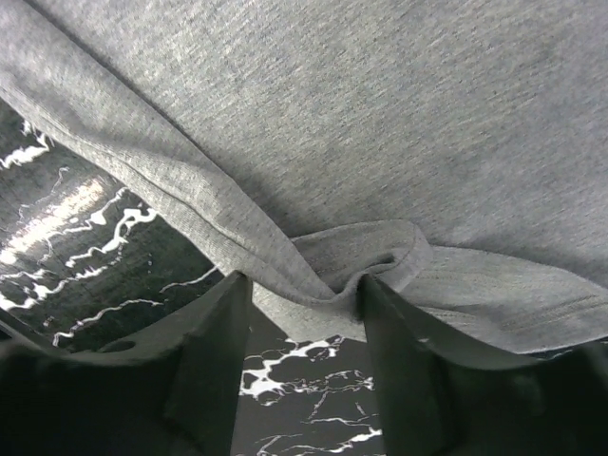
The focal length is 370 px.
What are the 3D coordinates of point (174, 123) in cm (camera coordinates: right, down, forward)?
(-5.5, -4.5, 15.3)

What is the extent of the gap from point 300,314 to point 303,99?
98mm

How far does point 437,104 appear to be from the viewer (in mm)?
144

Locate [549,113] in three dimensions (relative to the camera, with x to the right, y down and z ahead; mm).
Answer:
(94, -46, 143)

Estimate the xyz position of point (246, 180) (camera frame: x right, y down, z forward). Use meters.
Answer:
(-0.027, -0.023, 0.166)

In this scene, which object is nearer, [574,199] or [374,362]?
[374,362]

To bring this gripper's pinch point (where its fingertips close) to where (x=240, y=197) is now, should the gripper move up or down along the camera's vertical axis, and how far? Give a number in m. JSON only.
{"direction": "up", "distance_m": 0.034}

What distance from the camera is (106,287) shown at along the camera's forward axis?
20.7 cm

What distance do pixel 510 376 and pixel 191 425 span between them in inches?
2.41

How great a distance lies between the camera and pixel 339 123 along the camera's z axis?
0.150 meters

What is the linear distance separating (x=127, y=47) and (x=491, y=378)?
15.6 cm

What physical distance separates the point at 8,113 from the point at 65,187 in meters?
0.036

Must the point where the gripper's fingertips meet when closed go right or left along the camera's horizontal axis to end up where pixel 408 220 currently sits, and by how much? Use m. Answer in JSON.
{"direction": "right", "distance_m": 0.048}

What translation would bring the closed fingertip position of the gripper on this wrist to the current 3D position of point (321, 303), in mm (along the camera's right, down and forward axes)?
(8, 12, 15)

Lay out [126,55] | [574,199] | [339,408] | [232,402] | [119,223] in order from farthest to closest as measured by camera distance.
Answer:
[339,408] > [119,223] > [574,199] > [126,55] > [232,402]

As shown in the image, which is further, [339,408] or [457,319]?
[339,408]

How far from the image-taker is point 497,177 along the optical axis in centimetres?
15.8

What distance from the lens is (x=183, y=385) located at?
70mm

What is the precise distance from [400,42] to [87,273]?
191 mm

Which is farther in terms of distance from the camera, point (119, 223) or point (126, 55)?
point (119, 223)

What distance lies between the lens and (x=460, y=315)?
0.197m

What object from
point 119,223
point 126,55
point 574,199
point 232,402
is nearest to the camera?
point 232,402

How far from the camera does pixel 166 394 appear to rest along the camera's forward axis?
0.062 m

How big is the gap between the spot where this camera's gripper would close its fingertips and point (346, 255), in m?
0.033

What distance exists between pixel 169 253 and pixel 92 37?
3.92 inches

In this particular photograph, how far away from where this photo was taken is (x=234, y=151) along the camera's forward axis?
0.520 feet

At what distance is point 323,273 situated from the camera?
0.178 m
